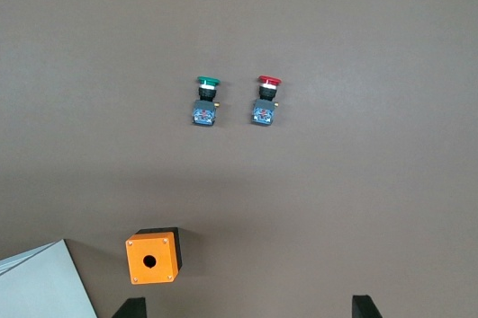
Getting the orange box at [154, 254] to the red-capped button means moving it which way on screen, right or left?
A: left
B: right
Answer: B: right
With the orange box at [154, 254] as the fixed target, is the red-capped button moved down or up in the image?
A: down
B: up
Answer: A: down
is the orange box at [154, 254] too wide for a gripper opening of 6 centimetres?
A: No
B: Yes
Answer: B: Yes
